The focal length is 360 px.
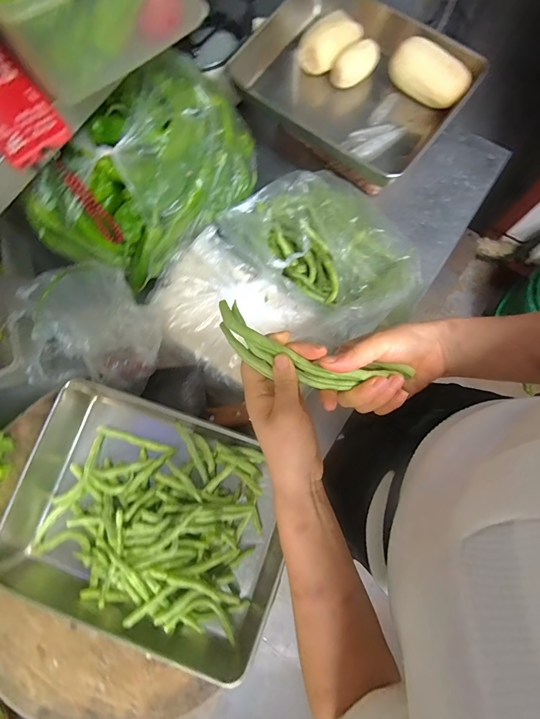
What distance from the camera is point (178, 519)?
0.464m

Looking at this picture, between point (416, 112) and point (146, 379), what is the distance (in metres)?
0.639

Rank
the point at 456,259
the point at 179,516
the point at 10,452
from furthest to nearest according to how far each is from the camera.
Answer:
the point at 456,259 → the point at 10,452 → the point at 179,516

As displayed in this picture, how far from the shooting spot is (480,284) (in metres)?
1.383

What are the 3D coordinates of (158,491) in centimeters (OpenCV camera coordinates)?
(-14.8, 17.5, 47.7)

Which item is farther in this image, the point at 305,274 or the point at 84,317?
the point at 305,274

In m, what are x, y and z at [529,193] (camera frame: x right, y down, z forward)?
(0.923, -0.594, 1.283)

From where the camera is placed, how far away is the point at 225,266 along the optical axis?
558 millimetres

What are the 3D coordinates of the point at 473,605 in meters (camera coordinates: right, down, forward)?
(0.108, 0.131, 0.191)

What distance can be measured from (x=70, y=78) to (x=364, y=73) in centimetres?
46.8

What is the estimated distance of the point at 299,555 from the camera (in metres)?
0.323

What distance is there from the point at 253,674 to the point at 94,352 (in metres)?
1.179

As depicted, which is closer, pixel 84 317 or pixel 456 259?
pixel 84 317

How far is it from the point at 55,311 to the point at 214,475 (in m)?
0.315

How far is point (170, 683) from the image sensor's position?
46.7cm

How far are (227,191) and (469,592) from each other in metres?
0.612

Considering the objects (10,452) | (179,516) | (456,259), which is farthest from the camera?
(456,259)

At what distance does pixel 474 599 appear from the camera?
0.193 metres

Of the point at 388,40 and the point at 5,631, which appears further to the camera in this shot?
the point at 388,40

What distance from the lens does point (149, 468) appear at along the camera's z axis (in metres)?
0.504

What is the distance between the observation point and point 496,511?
21.2 cm

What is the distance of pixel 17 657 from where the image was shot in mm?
475

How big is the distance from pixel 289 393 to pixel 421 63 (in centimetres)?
60.3
